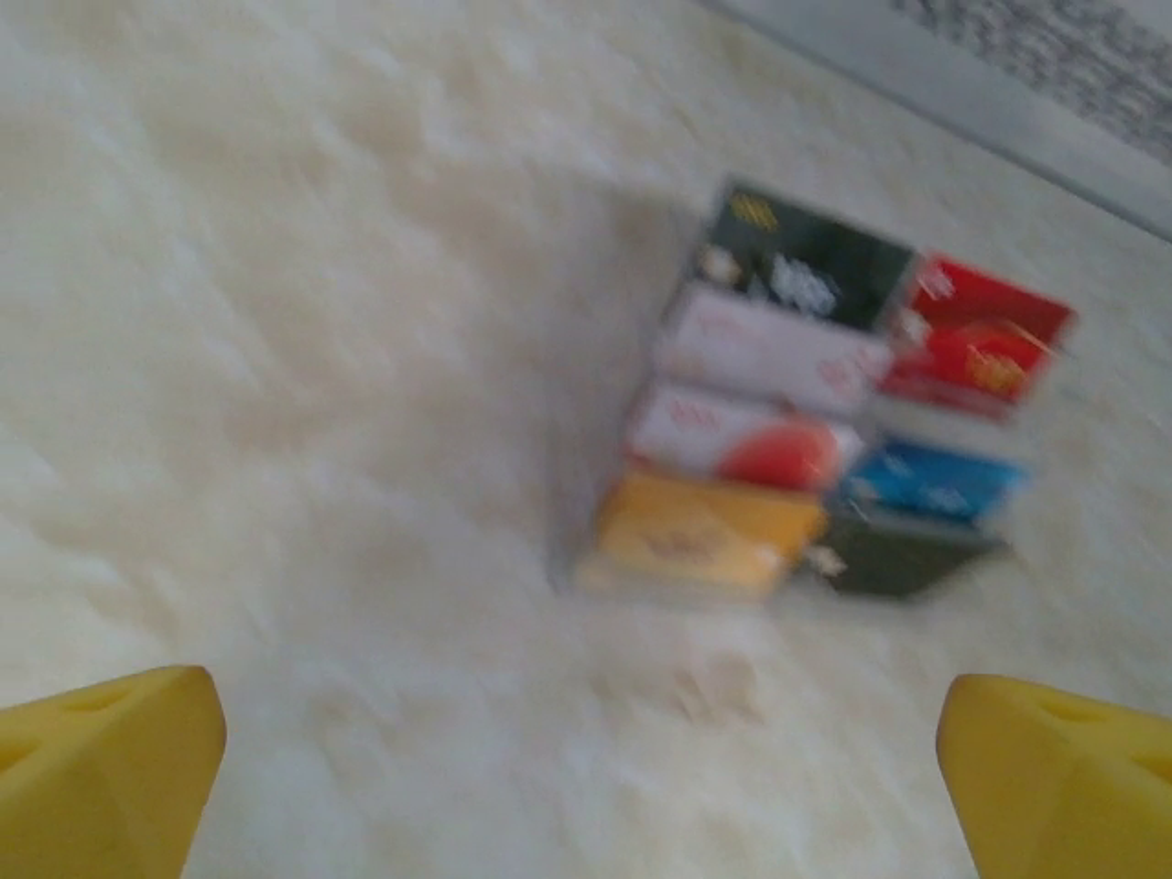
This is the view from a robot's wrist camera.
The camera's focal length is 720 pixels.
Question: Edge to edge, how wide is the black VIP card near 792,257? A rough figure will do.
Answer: 3 cm

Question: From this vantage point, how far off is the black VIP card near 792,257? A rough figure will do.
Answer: 24 cm

